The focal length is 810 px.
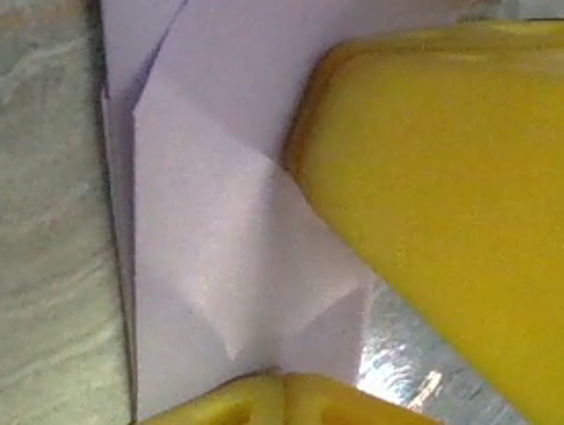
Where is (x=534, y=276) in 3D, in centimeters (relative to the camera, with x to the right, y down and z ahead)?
(2.0, 0.5, 6.6)

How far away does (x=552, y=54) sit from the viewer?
7.4cm

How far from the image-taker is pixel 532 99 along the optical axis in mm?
66

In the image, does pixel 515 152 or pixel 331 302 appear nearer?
pixel 515 152

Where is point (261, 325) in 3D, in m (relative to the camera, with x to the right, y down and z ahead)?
(-0.002, 0.012, 0.088)

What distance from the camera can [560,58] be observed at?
71 mm

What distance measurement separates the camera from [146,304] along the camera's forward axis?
7.3 centimetres

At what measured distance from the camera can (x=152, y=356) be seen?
0.076 meters

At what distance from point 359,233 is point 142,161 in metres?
0.022

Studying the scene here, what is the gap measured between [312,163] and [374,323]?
0.157ft

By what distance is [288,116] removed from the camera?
77 mm

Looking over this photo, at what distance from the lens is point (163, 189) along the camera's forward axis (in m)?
0.068

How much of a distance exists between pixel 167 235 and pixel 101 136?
1.3cm

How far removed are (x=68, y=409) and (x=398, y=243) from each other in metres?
0.032

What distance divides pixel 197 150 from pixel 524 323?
0.030m

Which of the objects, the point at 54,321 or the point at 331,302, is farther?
the point at 331,302

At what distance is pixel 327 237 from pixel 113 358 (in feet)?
0.091

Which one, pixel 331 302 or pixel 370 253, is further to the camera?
pixel 331 302

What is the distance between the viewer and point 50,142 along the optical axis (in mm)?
57

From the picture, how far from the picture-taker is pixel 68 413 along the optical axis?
0.072 meters

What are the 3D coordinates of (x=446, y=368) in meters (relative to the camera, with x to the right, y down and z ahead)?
(0.031, 0.029, 0.155)
